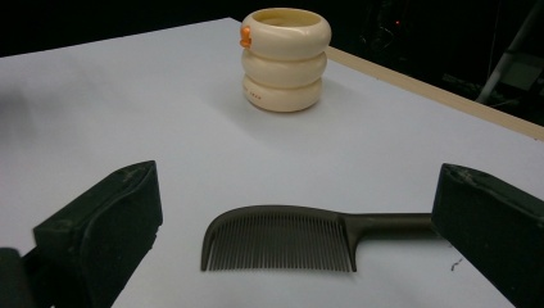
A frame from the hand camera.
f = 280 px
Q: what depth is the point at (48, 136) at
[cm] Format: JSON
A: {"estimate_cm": 29.2}
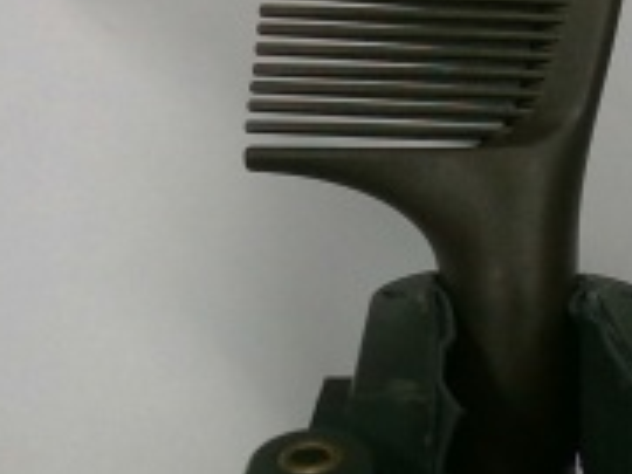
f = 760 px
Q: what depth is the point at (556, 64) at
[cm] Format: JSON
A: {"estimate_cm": 9.2}
